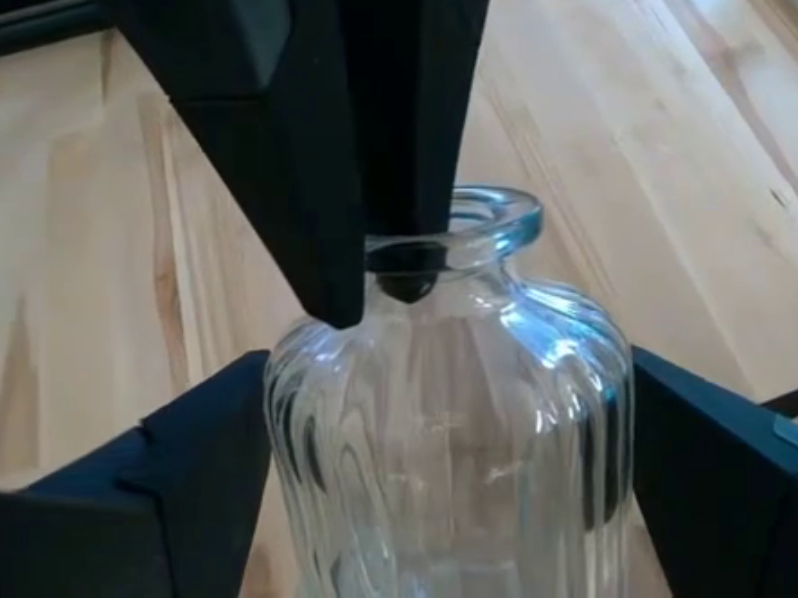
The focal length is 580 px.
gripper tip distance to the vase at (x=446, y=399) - 28 millimetres
